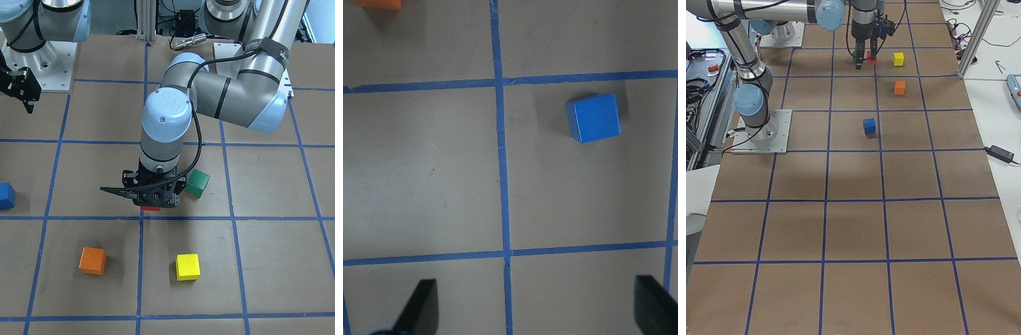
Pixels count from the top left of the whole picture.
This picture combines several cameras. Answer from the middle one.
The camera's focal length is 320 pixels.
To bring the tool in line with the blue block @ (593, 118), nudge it right.
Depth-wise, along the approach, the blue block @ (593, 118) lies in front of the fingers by 231 millimeters.
